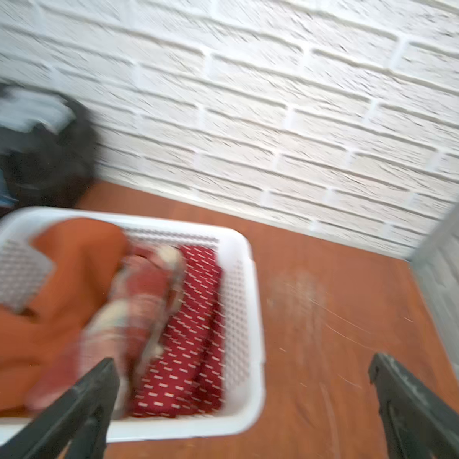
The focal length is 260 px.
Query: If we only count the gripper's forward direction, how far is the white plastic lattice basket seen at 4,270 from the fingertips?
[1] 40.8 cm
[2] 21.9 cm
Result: [2]
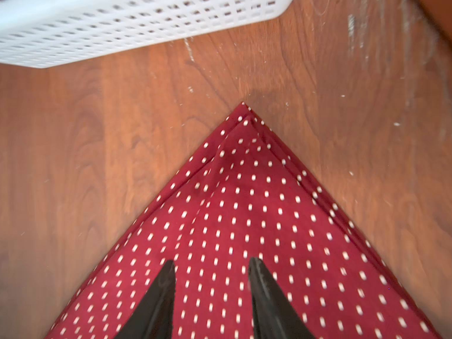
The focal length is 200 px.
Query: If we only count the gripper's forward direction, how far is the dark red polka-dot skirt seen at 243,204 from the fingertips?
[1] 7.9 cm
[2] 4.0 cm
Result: [1]
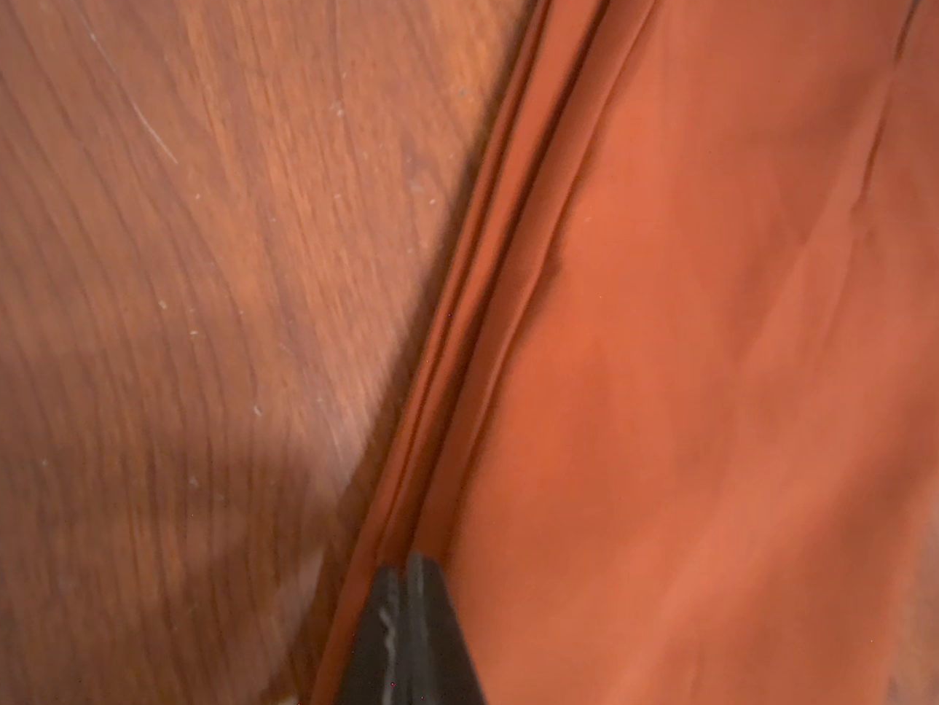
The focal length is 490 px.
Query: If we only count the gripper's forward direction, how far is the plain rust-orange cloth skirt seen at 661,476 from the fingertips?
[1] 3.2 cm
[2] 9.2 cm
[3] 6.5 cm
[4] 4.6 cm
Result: [1]
